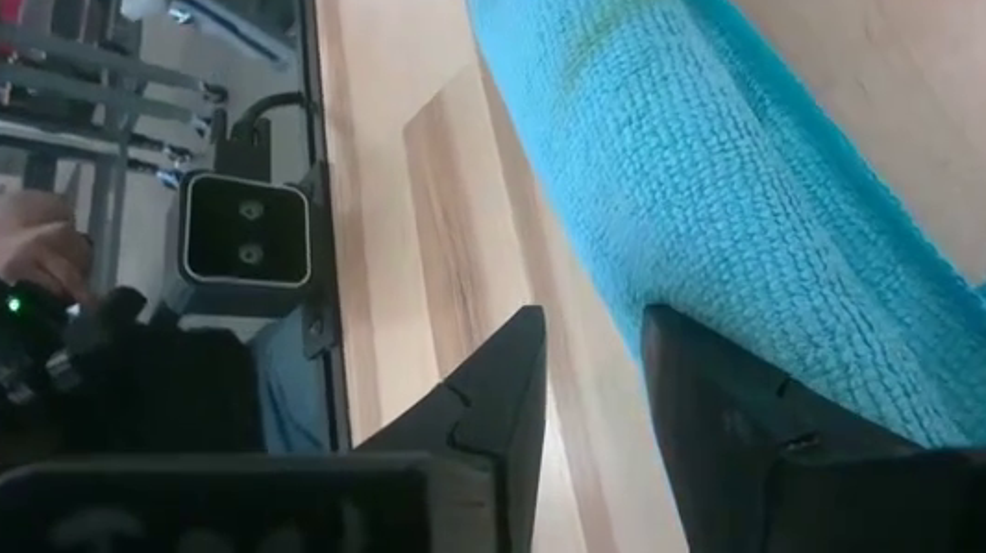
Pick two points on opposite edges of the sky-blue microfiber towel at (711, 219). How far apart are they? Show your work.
Real size ≈ 5.6 cm
Endpoints: (611, 311), (824, 116)
Apparent size = √((824 − 611)² + (311 − 116)²) = 289 px
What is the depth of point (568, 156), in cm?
12.7
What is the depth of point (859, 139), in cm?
11.5
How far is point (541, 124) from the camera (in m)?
0.14
